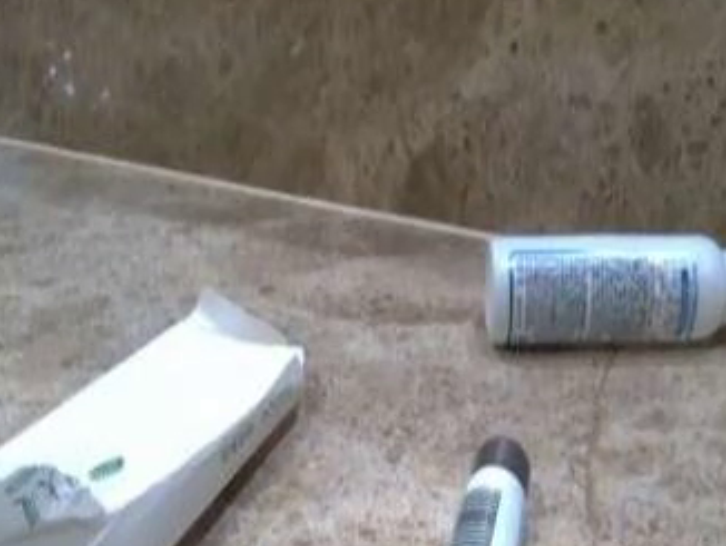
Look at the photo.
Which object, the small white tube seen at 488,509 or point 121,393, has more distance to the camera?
point 121,393
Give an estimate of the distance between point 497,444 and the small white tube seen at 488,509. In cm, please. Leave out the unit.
3.1
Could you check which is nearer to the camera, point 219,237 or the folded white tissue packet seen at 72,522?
folded white tissue packet seen at 72,522
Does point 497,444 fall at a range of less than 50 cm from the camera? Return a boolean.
True
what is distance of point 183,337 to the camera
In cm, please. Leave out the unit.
30.3
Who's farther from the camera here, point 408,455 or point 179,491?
point 408,455
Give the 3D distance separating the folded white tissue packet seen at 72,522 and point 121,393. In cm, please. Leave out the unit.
6.4
